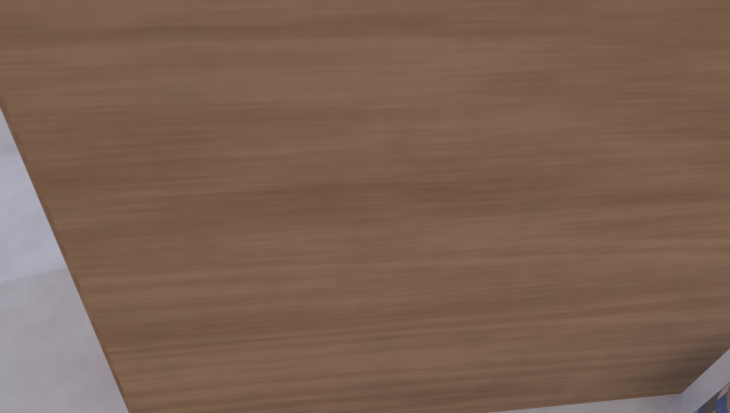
### Please report the distance between the lens and the spot at pixel <674, 393>.
I'd say 67.9cm.

### How do the spot at pixel <694, 280> and the spot at pixel <298, 138> compare, which is closer to the camera?
The closer one is the spot at pixel <298, 138>.

### Where along the depth axis is the spot at pixel <500, 349>, counting from the camera?
Its depth is about 55.2cm.

### Give the depth of the spot at pixel <210, 385> relative to the camera.
Approximately 53.7cm.

### Say how far the spot at pixel <210, 385> is from the spot at pixel <674, 393>.
They're about 38.6cm apart.

### The spot at pixel <366, 372> and the spot at pixel <33, 166>: which of them is farther from the lens?
the spot at pixel <366, 372>

